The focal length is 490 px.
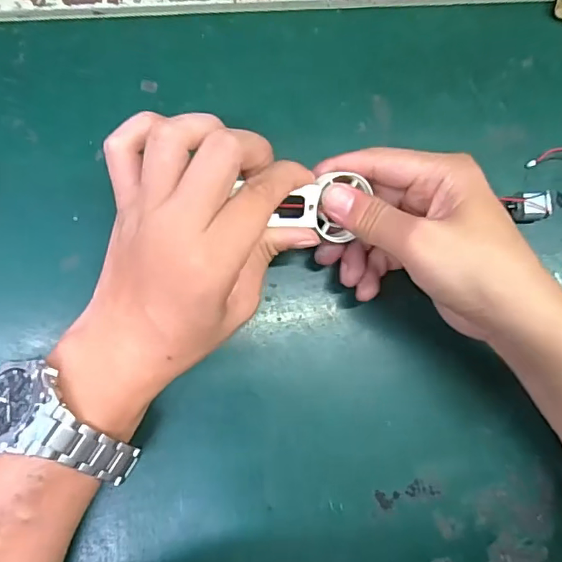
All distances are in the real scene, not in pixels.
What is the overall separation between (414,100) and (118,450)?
0.298m

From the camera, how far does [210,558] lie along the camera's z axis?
0.945 feet

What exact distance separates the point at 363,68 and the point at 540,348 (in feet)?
0.731

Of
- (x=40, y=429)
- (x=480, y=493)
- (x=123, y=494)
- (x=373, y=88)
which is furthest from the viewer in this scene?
(x=373, y=88)

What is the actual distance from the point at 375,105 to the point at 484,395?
0.211m

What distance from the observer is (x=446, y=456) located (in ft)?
1.047

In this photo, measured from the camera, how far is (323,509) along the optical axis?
302 millimetres

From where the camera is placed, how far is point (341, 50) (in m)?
0.352

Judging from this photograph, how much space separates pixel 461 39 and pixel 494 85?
4.1 centimetres

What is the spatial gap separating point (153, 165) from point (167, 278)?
52 millimetres

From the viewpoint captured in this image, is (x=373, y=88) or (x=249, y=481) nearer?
(x=249, y=481)

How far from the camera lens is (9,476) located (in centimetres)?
23.1

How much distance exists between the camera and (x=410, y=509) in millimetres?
310

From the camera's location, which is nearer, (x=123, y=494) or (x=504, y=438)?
(x=123, y=494)

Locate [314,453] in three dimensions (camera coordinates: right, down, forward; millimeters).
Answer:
(21, 109, 306)

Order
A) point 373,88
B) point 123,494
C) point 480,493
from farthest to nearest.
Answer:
point 373,88
point 480,493
point 123,494

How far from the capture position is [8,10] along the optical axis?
0.324m

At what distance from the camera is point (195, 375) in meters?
0.303

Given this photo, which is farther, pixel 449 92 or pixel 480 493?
pixel 449 92

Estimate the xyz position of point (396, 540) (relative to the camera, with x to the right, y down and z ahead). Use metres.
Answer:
(0.073, 0.165, 0.306)

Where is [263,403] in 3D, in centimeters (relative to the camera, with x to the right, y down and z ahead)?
(-1.1, 7.8, 30.8)

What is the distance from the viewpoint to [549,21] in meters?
0.380

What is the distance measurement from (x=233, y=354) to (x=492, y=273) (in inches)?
6.17
